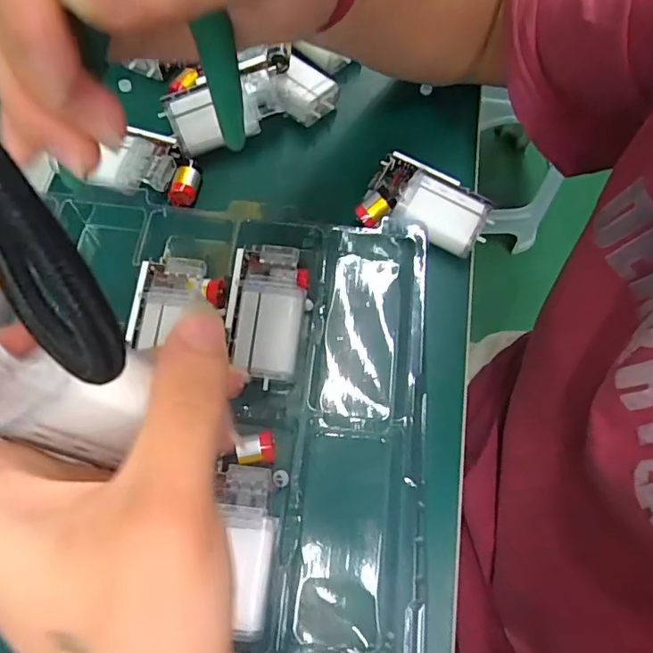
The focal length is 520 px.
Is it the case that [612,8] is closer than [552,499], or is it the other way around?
[612,8]

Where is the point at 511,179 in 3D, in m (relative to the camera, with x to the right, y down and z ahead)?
(0.450, -0.357, 1.261)

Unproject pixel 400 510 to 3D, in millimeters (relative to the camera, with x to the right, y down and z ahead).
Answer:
(45, 111, 311)

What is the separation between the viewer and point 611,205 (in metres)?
0.289

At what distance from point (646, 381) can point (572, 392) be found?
0.277ft

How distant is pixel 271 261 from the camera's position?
0.310 meters

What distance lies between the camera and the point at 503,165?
1.239m

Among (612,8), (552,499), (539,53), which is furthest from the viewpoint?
(552,499)

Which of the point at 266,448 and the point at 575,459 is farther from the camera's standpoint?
the point at 575,459

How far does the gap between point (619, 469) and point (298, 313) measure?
0.196 m

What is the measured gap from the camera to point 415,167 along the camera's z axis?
1.113 feet

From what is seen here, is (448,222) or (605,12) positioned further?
(448,222)

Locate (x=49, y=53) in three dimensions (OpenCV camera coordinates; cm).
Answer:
(-6.6, -6.5, 12.4)

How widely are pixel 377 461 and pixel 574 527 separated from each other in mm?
133

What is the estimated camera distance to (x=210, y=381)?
0.139 meters

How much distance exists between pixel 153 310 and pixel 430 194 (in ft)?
0.608

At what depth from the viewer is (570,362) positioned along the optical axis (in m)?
0.353

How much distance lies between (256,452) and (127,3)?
0.215 meters

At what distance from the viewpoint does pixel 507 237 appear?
106.8cm

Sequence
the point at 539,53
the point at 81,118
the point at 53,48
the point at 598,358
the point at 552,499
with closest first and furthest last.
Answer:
the point at 53,48, the point at 81,118, the point at 539,53, the point at 598,358, the point at 552,499

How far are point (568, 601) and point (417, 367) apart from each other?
0.165 meters

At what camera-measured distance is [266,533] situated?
0.861ft

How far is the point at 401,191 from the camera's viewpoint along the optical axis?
336mm
